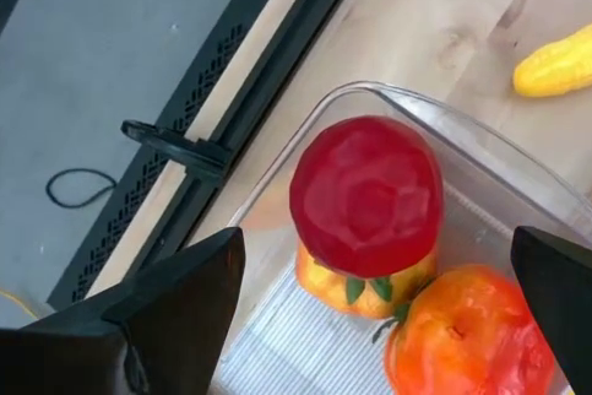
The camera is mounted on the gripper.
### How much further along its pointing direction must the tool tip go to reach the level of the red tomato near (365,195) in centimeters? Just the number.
4.1

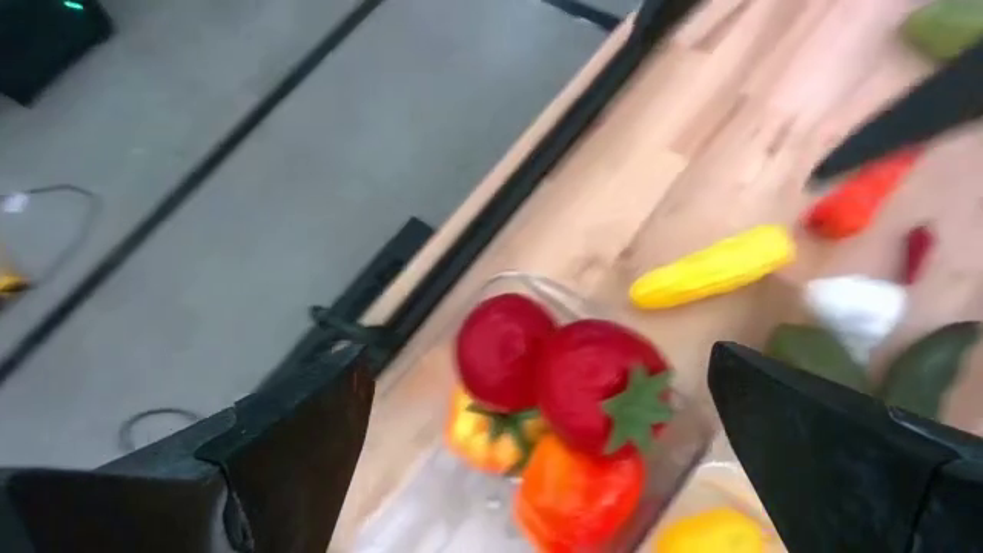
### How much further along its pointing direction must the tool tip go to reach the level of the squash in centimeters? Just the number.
24.7

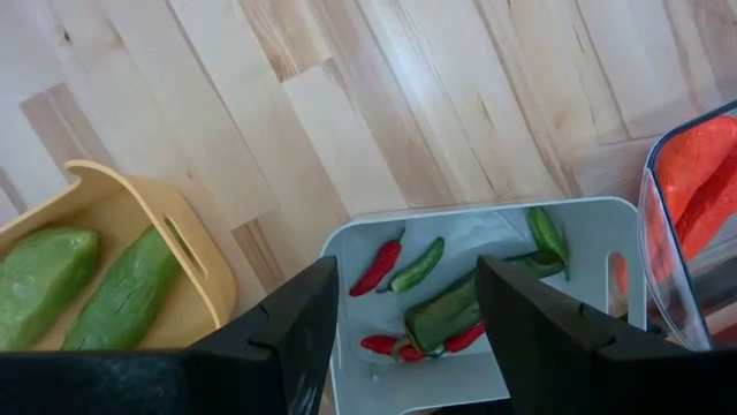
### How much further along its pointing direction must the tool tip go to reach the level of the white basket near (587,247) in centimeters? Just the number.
14.5

